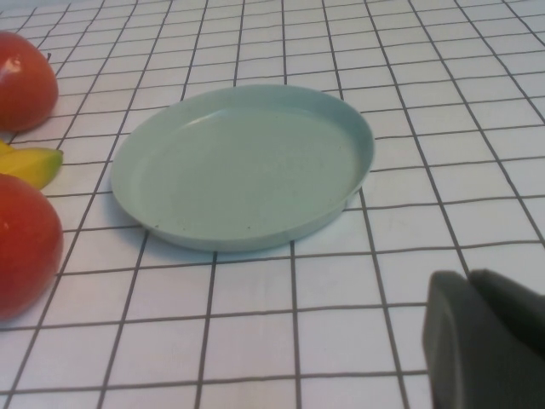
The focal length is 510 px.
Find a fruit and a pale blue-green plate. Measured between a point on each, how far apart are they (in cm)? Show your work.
Fruit: pixel (31, 230), depth ~ 28.3 cm
Pale blue-green plate: pixel (241, 168), depth ~ 37.9 cm
Difference across the image ~ 11.8 cm
Depth difference = 37.9 - 28.3 = 9.6 cm
Total distance = sqrt(difference across the image**2 + depth difference**2) = sqrt(11.8**2 + 9.6**2) = 15.2 cm
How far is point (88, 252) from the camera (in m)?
0.330
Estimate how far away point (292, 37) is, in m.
0.562
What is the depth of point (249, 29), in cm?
59.3
